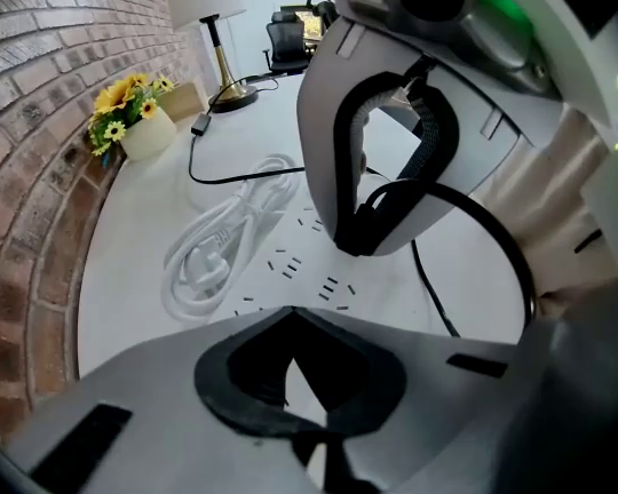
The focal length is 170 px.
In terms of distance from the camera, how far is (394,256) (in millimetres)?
152

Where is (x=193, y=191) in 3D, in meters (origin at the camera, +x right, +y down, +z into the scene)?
(-0.155, -0.073, 0.194)

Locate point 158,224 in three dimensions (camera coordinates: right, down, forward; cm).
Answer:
(-19.5, -2.4, 17.5)

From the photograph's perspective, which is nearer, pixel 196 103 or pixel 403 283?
pixel 403 283

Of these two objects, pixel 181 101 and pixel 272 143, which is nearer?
pixel 272 143

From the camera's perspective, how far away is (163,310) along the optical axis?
5.29 inches

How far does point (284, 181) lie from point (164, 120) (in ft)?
1.06

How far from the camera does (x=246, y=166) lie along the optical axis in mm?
209

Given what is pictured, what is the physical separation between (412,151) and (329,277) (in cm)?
24.0

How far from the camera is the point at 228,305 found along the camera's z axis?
0.11 meters

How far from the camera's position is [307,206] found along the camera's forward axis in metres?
0.14

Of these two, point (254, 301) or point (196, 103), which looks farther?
point (196, 103)

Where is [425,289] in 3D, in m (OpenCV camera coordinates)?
(0.104, 0.040, 0.141)

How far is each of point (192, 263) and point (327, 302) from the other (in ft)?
0.33

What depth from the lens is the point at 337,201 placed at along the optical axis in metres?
0.09

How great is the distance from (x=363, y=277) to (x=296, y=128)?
0.841 ft

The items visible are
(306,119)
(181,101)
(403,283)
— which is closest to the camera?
(306,119)

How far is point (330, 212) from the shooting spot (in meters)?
0.09

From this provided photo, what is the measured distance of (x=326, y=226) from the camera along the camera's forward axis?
100 millimetres

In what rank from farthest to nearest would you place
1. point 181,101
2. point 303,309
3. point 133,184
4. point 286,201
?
point 181,101, point 133,184, point 286,201, point 303,309

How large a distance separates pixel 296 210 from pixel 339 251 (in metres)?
0.05

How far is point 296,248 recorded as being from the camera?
4.96 inches

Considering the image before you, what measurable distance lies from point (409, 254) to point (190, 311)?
0.19 meters
